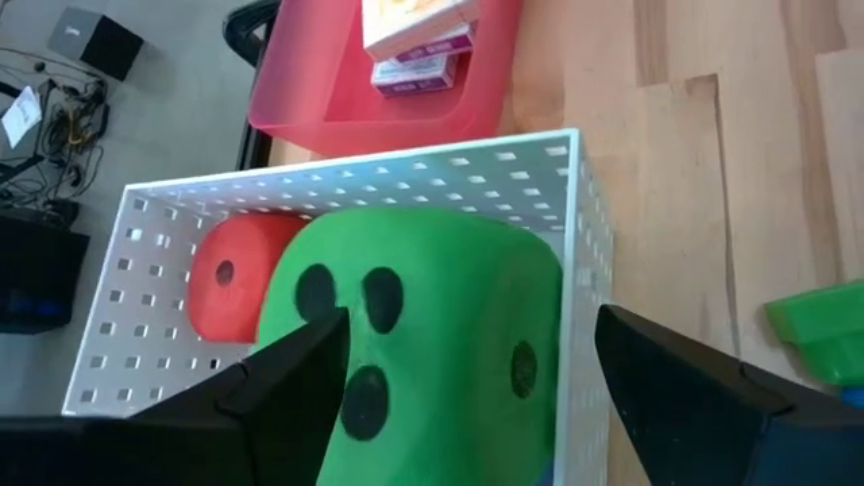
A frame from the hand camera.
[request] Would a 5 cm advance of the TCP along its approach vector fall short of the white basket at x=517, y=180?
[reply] Yes.
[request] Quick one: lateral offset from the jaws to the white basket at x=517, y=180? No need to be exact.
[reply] Right: 3 cm.
